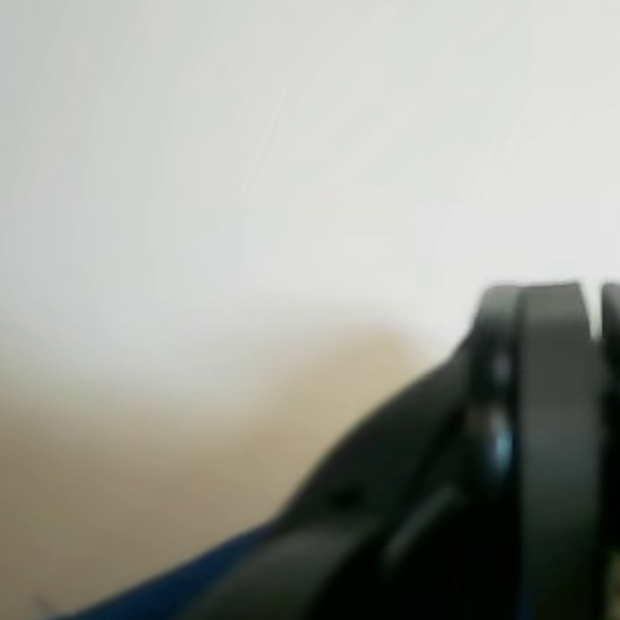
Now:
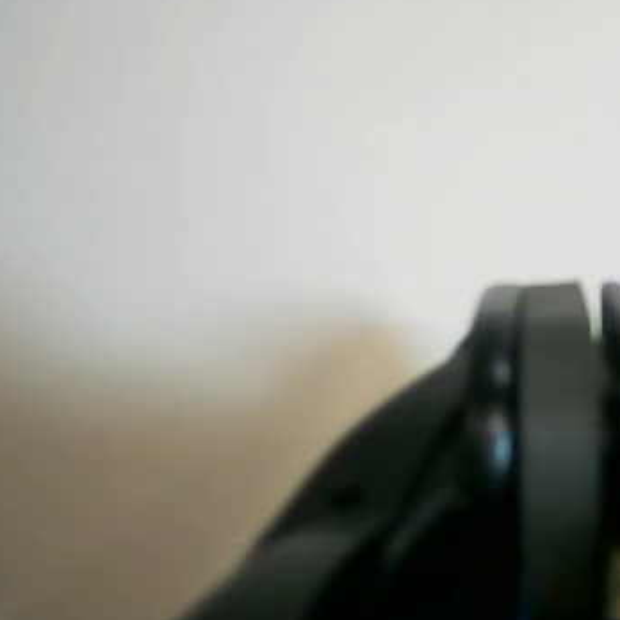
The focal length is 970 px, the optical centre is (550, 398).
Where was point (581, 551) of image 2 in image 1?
on the gripper
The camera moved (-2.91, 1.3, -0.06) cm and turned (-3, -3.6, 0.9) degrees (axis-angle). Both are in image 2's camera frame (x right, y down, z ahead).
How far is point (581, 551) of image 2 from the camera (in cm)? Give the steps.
Same point in image 1: it moves with the camera, so can't triangulate
Depth ≈ 9.9 cm
